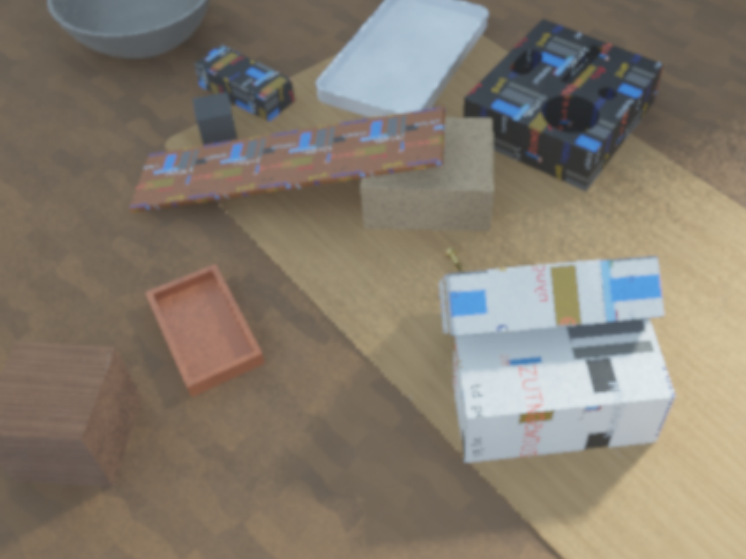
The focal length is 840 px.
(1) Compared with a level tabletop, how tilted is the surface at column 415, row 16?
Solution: 0°
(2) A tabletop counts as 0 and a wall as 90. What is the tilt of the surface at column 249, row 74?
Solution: 0°
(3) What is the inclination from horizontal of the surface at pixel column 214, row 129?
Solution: 90°
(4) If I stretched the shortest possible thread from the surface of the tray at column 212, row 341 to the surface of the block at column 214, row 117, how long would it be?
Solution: 5 in
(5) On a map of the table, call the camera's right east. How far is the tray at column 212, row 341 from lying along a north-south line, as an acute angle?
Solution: 23°
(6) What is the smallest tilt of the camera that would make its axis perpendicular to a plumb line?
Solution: 52°
